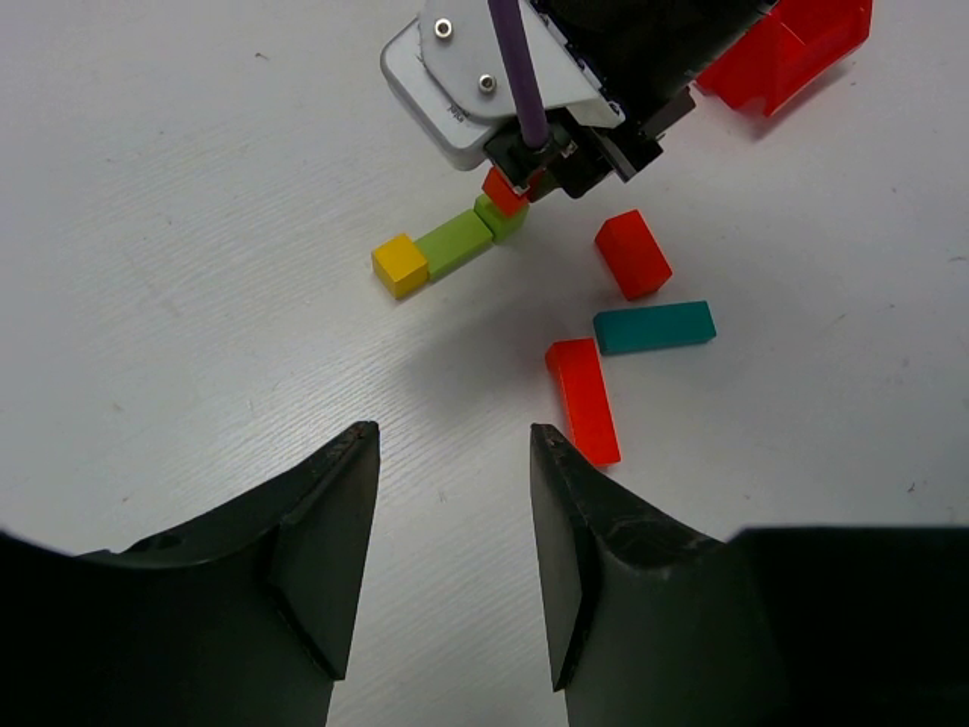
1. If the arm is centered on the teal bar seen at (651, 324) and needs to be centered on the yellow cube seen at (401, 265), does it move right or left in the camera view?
left
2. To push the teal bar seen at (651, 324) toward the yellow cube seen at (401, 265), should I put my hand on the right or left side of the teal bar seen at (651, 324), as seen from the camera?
right
